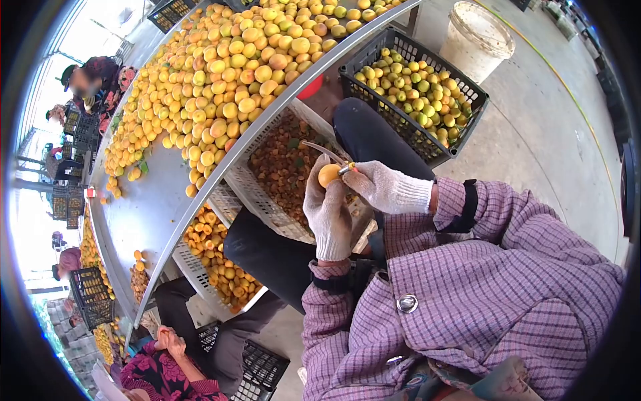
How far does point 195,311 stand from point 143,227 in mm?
697

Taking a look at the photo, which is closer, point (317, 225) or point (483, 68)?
point (317, 225)

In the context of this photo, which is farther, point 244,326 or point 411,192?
point 244,326

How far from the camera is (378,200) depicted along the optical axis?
28.1 centimetres

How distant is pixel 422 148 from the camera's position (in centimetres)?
67.9

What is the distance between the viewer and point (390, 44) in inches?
26.11

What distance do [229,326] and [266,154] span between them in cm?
69.4

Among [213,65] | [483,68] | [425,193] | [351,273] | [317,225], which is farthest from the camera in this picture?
[483,68]

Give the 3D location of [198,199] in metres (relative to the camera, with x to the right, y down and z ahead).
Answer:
(-0.320, 0.023, 0.451)

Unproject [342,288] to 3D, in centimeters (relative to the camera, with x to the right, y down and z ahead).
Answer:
(3.2, 17.5, 33.7)

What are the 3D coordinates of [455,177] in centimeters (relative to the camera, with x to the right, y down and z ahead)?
(56.1, -5.6, 74.8)

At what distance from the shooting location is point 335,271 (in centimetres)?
32.9

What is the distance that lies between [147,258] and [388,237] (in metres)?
0.905

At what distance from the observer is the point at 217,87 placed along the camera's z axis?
0.452 m

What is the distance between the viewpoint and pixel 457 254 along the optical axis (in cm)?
19.6

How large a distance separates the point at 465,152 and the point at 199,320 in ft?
5.535

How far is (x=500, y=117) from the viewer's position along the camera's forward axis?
2.223 ft

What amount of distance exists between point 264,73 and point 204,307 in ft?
3.972

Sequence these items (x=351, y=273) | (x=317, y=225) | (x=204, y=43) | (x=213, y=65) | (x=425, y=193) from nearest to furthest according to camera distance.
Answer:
(x=425, y=193) → (x=317, y=225) → (x=351, y=273) → (x=213, y=65) → (x=204, y=43)

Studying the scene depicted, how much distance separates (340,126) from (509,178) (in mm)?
889

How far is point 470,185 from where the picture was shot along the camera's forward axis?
0.264 m

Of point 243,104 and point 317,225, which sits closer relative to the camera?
point 317,225

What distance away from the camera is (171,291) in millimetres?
572
